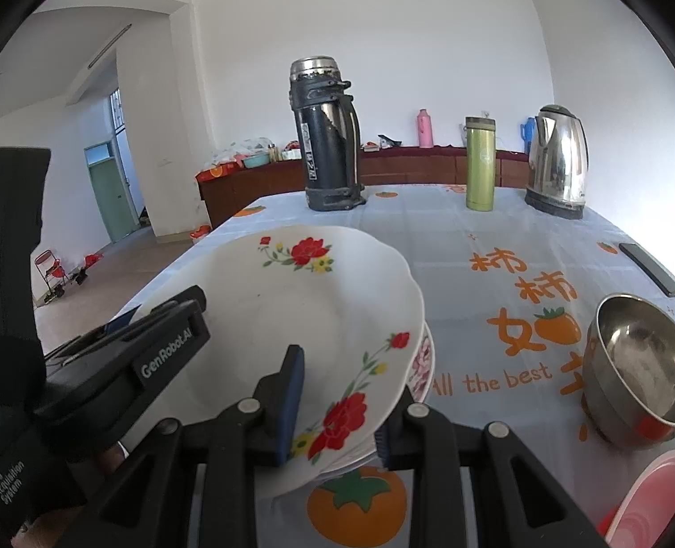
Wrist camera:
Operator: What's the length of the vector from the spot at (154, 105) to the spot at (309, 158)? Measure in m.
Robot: About 3.477 meters
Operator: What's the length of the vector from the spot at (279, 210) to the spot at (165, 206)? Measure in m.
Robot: About 3.429 meters
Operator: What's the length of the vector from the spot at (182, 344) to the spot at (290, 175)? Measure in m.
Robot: About 2.339 meters
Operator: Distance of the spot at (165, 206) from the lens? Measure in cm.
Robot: About 311.2 centimeters
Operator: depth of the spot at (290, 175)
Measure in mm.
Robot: About 2230 millimeters
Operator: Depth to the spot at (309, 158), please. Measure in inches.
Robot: About 20.0 inches
